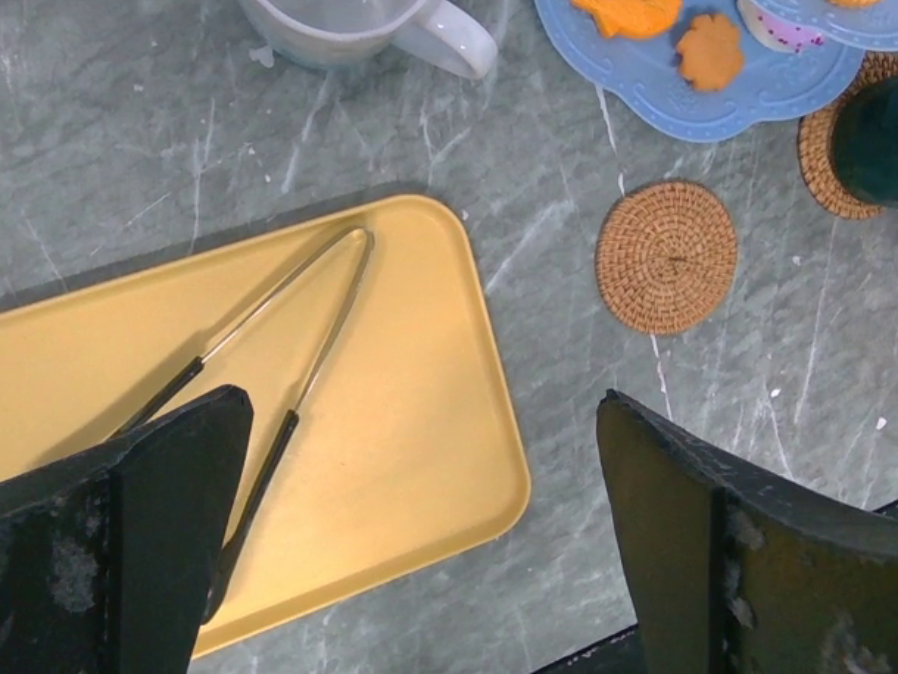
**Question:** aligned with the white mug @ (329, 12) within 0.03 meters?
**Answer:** nope

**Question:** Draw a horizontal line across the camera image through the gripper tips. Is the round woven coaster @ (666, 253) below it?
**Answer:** Nope.

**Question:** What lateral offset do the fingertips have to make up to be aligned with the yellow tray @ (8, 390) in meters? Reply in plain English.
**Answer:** To be in line with the yellow tray @ (8, 390), the fingertips should slide 0.221 meters left.

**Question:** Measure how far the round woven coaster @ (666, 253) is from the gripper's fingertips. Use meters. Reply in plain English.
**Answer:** Straight-line range from the fingertips to the round woven coaster @ (666, 253): 0.296 meters.

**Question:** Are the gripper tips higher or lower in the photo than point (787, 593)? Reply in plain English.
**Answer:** The gripper tips are higher in the photo.

